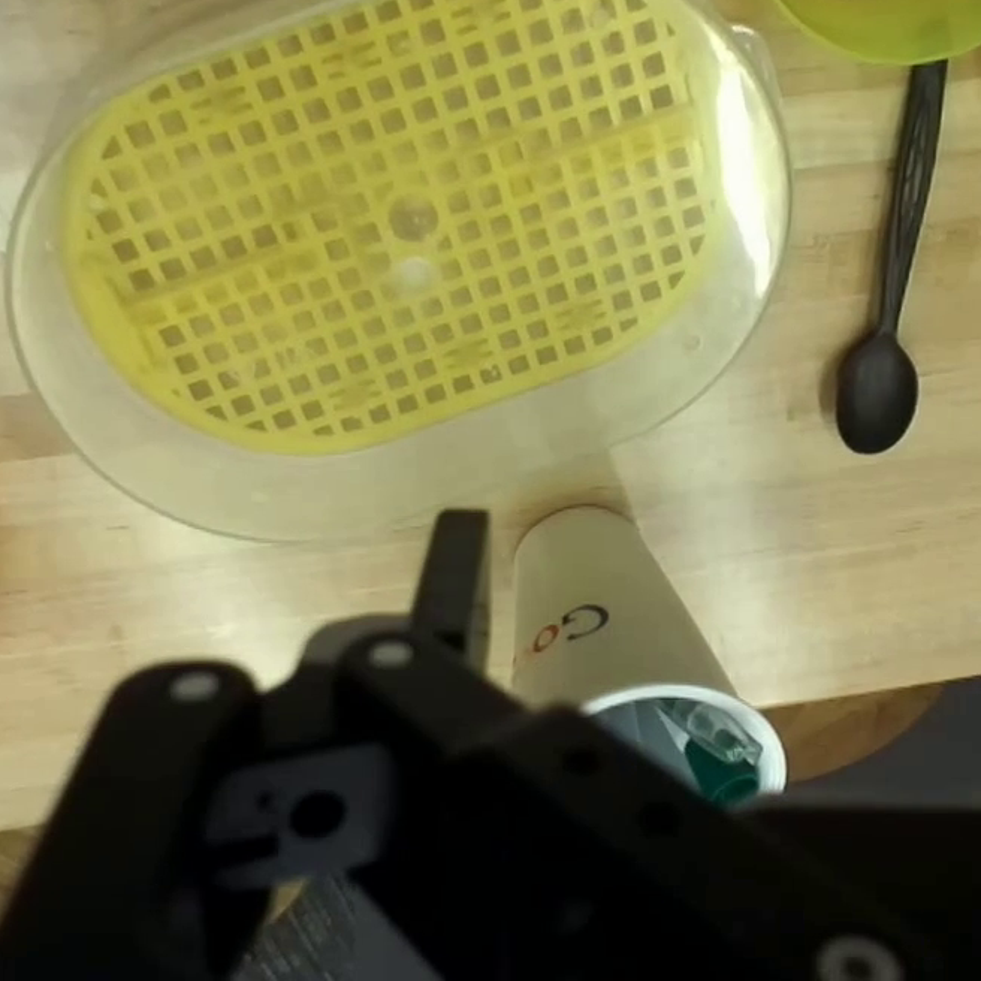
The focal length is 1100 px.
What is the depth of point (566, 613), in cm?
38.3
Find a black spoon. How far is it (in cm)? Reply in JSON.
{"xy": [887, 308], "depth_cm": 42.9}
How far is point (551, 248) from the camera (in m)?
0.387
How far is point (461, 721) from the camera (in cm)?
10.2
